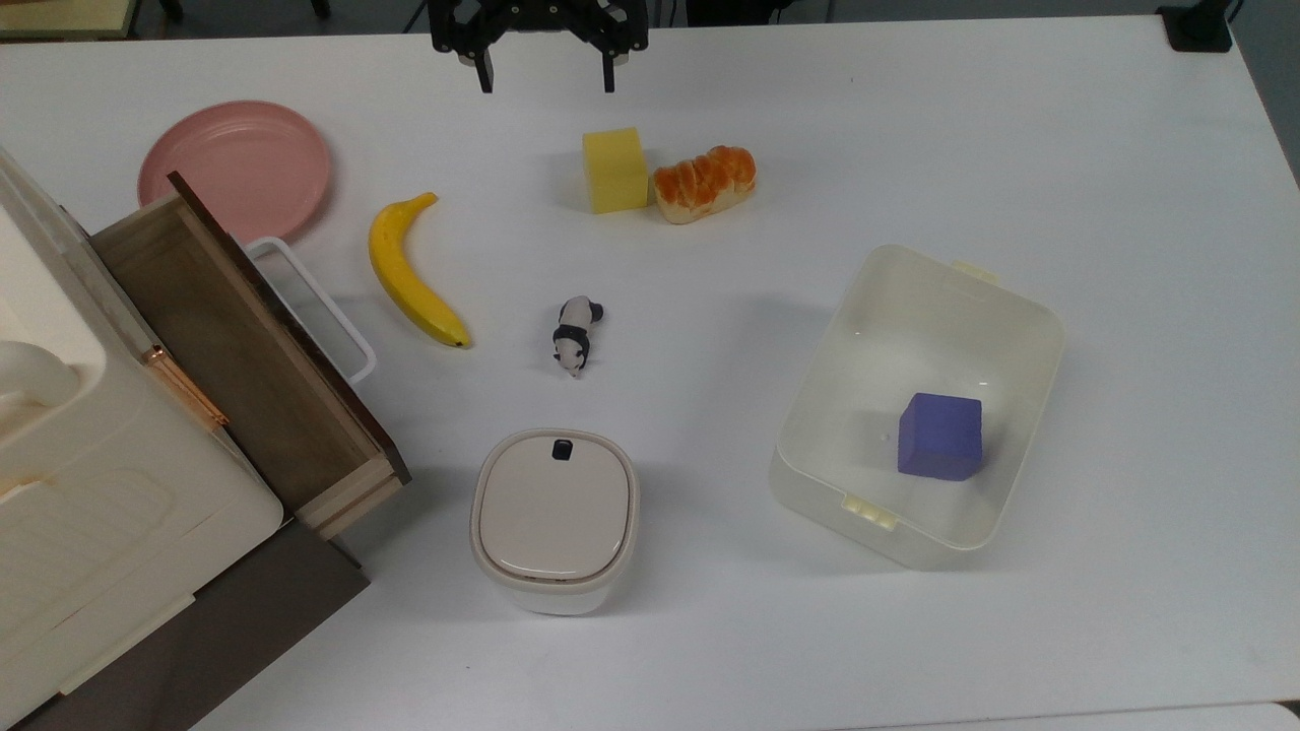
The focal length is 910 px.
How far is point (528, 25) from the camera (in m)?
0.630
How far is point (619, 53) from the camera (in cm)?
65.1
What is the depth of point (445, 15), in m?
0.621
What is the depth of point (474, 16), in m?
0.647
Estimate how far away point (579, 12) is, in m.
0.619
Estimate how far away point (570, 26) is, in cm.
62.2
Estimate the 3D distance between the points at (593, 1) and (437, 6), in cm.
10.9
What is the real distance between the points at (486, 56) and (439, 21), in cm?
5.6
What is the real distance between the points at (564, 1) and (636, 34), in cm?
5.5
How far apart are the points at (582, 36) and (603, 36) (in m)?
0.016
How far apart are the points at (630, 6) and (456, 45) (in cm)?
13.3
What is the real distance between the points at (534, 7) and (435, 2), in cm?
6.7
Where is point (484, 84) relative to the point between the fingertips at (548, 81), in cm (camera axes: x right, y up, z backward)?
-4.7, -0.6, 1.2
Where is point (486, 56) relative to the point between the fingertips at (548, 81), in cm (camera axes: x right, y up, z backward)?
-4.4, 1.3, 1.9
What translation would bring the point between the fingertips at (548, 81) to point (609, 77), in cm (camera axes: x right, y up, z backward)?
4.8, -0.3, 1.9
